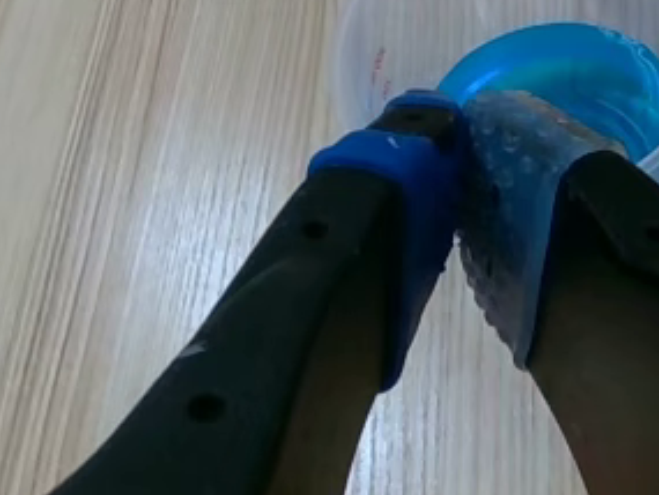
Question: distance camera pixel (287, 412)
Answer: 7.1cm

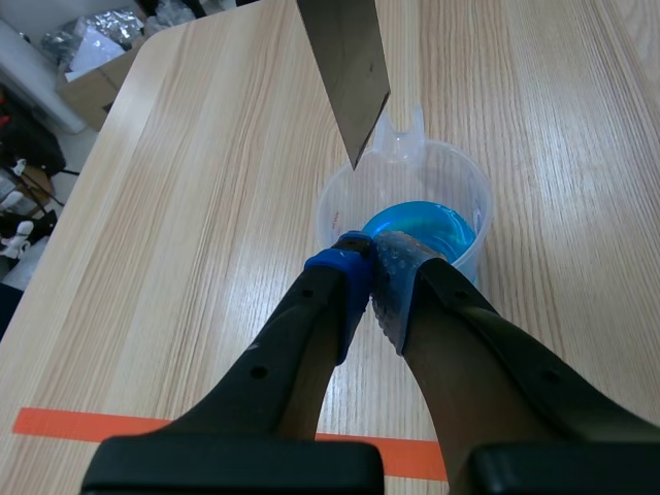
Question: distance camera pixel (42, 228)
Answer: 156.3cm

